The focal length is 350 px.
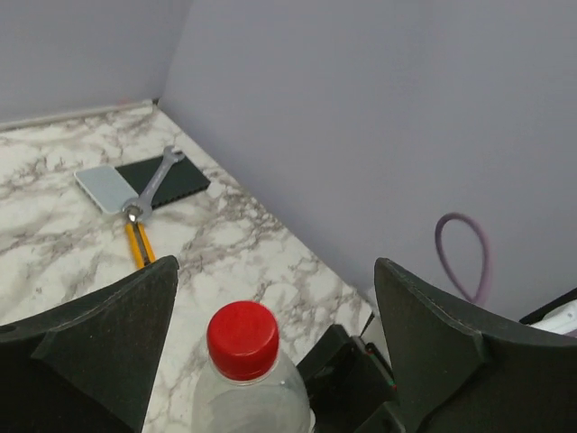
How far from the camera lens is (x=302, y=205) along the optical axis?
815 millimetres

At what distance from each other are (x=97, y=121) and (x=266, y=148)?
0.35m

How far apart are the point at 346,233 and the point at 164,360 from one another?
45.5cm

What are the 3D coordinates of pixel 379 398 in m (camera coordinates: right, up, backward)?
(0.060, -0.122, -0.242)

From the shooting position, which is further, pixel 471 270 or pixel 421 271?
pixel 421 271

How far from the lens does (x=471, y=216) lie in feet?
2.13

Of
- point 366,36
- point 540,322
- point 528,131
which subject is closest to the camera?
point 540,322

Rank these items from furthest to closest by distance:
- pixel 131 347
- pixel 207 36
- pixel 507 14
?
pixel 207 36 > pixel 507 14 > pixel 131 347

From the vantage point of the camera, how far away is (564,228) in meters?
0.58

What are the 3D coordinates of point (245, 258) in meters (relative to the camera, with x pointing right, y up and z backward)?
(-0.089, -0.073, -0.690)

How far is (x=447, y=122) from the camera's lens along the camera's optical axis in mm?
605

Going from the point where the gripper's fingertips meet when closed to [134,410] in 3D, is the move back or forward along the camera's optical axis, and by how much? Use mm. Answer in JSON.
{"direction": "back", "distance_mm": 41}

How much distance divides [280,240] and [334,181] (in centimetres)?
17.1

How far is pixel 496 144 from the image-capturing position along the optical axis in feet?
1.91

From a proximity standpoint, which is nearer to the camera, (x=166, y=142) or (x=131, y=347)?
(x=131, y=347)

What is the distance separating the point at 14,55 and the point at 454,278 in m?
0.87

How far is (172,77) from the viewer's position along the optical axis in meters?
0.85

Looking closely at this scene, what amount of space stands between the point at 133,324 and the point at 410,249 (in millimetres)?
692

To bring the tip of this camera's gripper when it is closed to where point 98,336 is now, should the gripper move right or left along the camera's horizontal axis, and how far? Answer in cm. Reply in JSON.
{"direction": "left", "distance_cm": 4.2}

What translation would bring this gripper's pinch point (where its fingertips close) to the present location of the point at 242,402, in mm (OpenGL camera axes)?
(-17, -67, -17)

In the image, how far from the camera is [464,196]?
640 millimetres

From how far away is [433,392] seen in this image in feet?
0.29

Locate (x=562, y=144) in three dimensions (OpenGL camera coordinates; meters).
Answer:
(0.418, 0.118, -0.540)

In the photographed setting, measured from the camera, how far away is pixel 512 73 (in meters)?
0.54

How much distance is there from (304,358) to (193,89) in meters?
0.73

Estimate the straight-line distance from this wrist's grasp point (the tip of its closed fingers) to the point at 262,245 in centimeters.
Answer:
59.0
